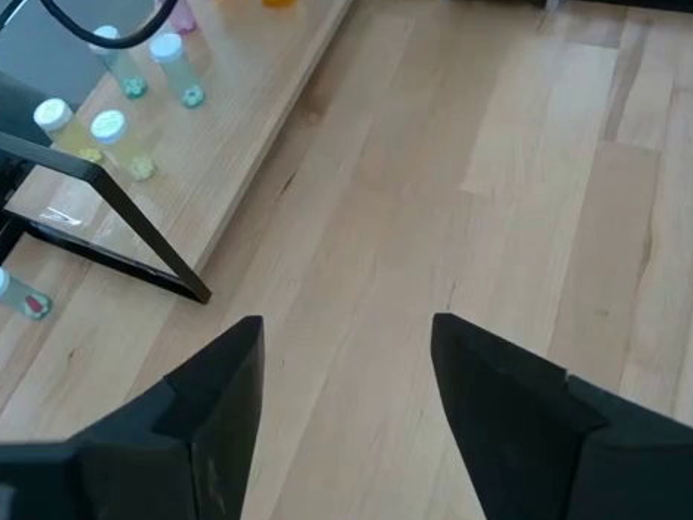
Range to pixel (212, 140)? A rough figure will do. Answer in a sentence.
The camera is 41 cm from pixel (212, 140).
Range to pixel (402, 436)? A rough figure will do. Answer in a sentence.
The camera is 34 cm from pixel (402, 436).
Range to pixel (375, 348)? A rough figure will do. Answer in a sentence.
The camera is 36 cm from pixel (375, 348).
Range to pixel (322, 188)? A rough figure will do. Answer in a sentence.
The camera is 43 cm from pixel (322, 188).
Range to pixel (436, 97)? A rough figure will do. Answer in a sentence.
The camera is 46 cm from pixel (436, 97).
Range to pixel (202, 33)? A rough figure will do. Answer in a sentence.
The camera is 47 cm from pixel (202, 33).
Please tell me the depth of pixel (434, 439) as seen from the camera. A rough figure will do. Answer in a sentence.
I'd say 33 cm.
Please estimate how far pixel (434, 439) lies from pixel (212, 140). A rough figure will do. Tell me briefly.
Roughly 30 cm.
